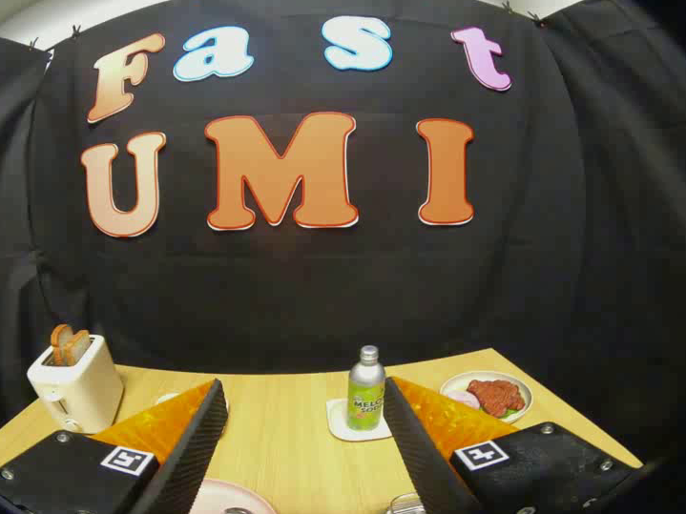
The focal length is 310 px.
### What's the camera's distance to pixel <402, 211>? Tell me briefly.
Close to 72.6 centimeters.

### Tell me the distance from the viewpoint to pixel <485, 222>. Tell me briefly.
Estimated at 75.4 centimeters.

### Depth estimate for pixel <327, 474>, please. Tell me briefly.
It's about 35.7 centimeters away.

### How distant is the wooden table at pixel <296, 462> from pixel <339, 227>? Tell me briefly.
Best guess: 56.0 centimeters.

